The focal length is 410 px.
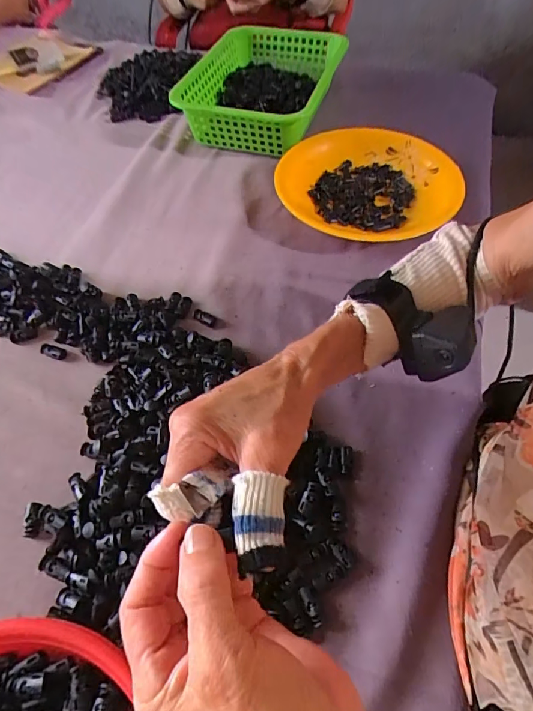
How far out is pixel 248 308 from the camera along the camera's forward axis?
48.7 cm

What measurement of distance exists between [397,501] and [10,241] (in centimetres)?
57.2

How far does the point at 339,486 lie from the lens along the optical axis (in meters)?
0.361

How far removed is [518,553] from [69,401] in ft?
1.335

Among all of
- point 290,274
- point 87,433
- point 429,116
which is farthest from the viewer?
point 429,116

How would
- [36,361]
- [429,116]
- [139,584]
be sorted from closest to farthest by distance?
1. [139,584]
2. [36,361]
3. [429,116]

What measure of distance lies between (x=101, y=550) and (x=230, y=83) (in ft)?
2.517

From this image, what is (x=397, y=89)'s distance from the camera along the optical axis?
3.086 ft

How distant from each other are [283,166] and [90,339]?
0.340 m

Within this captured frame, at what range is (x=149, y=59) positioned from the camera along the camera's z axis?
28.79 inches

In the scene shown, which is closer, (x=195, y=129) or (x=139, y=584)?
(x=139, y=584)

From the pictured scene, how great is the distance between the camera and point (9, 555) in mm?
345

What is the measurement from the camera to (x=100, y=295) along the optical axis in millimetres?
494

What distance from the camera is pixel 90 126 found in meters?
0.709

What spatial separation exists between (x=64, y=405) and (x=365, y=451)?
303mm

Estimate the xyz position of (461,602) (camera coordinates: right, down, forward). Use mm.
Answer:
(144, 182, 304)

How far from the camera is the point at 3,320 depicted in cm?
47.5

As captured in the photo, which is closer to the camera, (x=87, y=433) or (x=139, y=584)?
(x=139, y=584)

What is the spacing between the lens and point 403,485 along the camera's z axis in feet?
1.195

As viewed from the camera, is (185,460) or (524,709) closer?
(185,460)

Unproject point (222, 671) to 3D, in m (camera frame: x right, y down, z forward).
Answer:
(-0.016, 0.114, 0.150)

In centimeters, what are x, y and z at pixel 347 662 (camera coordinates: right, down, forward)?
(5.8, 21.9, 29.6)

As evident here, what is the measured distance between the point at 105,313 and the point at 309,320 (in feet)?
0.765
